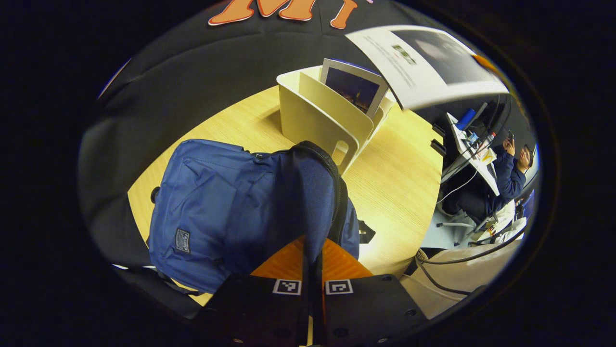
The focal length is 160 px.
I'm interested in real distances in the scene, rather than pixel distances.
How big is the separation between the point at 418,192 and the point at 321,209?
40.1 centimetres

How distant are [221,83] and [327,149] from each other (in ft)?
1.31

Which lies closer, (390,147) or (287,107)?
(287,107)

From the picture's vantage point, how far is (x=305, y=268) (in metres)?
0.09

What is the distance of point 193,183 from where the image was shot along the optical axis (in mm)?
236

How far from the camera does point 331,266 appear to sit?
9.0 cm

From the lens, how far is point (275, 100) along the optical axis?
487 mm

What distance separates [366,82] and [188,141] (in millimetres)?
405

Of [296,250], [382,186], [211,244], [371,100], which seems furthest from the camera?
[382,186]

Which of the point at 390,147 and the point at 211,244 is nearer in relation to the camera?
the point at 211,244

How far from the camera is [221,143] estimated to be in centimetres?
27.9

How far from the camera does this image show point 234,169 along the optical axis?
0.914 feet

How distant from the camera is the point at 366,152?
1.371ft

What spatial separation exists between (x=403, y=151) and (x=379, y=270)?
0.41 m

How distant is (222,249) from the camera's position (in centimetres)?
21.3

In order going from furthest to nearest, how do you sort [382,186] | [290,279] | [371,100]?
1. [382,186]
2. [371,100]
3. [290,279]

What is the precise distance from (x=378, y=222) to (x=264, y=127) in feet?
1.40

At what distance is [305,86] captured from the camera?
0.33 meters

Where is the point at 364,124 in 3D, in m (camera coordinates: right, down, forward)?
(0.126, -0.134, 0.313)

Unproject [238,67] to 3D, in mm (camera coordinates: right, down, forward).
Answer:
(-216, -386, 326)

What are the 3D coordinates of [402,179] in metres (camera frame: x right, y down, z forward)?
(0.274, 0.010, 0.387)

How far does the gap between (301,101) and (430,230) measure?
1.70m

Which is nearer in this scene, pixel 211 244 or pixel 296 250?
pixel 296 250
